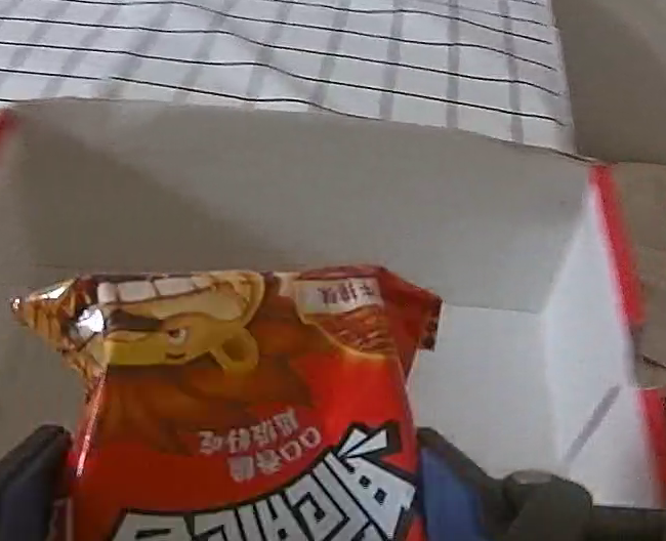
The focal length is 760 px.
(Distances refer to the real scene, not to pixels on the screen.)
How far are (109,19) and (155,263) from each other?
28.9 cm

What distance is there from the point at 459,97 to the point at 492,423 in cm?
27.0

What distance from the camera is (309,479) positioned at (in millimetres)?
121

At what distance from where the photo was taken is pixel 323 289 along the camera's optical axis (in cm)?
14.3

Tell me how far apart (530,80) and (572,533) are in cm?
52.7

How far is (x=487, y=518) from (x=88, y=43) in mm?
540

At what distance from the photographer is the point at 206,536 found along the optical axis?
0.11 metres

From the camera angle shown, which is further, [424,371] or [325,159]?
[424,371]

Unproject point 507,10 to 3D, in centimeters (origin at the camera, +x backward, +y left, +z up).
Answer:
(-63.7, -15.9, 22.8)

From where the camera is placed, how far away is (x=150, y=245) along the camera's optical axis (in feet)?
1.24

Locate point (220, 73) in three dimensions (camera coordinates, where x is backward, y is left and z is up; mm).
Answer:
(-532, 79, 142)

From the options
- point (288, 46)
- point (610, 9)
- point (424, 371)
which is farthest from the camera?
point (610, 9)

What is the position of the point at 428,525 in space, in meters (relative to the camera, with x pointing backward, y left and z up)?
(-0.119, -0.016, -0.041)

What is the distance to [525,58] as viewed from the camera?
582 mm

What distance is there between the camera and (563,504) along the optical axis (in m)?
0.09

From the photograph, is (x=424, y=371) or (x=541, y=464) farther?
(x=424, y=371)

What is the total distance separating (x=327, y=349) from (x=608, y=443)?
0.610 ft

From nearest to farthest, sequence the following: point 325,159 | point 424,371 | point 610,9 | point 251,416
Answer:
point 251,416 < point 325,159 < point 424,371 < point 610,9

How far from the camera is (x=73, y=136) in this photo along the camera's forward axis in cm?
33.4

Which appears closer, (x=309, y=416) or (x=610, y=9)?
(x=309, y=416)

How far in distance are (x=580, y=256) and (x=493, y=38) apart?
318 millimetres

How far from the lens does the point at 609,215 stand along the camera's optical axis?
31.0cm

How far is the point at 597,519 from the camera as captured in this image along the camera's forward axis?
88mm
